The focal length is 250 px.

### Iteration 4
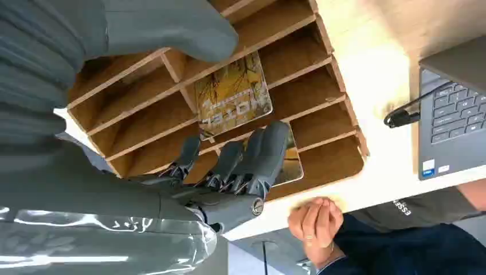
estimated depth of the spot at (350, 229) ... 87 cm
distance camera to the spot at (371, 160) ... 45 cm
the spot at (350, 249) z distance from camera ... 83 cm

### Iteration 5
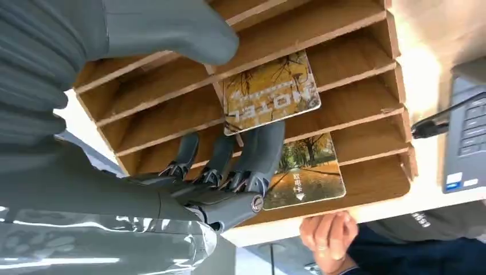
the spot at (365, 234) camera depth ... 85 cm
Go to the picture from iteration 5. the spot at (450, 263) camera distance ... 71 cm
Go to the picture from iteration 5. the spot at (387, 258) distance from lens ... 78 cm
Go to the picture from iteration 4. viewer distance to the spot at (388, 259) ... 75 cm
